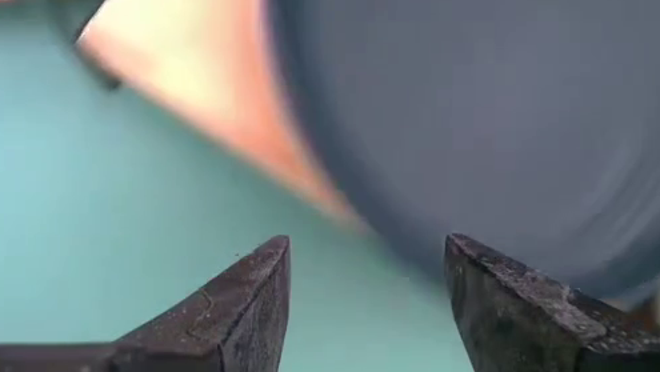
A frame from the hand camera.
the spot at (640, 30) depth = 7.2 in.
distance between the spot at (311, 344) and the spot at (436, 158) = 4.1 in.
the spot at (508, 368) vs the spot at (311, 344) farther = The spot at (311, 344).
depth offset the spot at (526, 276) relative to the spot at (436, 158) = -3.6 in.
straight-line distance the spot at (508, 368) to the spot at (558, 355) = 0.6 in.
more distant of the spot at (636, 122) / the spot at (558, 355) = The spot at (636, 122).
